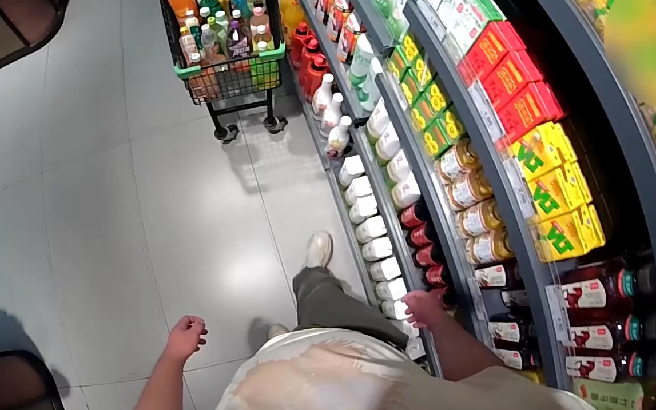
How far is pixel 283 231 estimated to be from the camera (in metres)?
1.56

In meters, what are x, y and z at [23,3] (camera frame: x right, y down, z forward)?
(-1.773, -1.169, 1.211)

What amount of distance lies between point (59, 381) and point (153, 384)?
54.43 inches

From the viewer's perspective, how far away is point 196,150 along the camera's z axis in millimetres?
1647

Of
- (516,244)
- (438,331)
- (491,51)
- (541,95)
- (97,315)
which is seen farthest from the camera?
(97,315)

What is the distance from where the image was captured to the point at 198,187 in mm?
1561

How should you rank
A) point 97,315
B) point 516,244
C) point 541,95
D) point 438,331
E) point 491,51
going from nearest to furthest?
point 541,95 < point 491,51 < point 516,244 < point 438,331 < point 97,315

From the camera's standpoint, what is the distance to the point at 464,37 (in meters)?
0.52

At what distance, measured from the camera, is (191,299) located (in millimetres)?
1457

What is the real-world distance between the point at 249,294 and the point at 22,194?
1367 mm

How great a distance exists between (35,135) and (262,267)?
4.993ft

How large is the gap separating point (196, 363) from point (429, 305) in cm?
120.1

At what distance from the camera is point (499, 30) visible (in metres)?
0.45

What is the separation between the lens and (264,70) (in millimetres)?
1098

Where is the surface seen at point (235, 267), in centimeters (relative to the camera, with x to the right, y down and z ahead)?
(-40.2, 28.0, 149.9)

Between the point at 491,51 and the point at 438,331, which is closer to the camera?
the point at 491,51

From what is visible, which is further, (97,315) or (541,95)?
(97,315)

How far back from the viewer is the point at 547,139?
1.448 feet

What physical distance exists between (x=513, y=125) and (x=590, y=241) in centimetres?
21.7

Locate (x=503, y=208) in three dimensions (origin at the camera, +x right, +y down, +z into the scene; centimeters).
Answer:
(30.2, 1.0, 55.1)

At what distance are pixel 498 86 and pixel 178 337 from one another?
2.432 feet

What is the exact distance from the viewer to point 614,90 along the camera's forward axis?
0.28 m
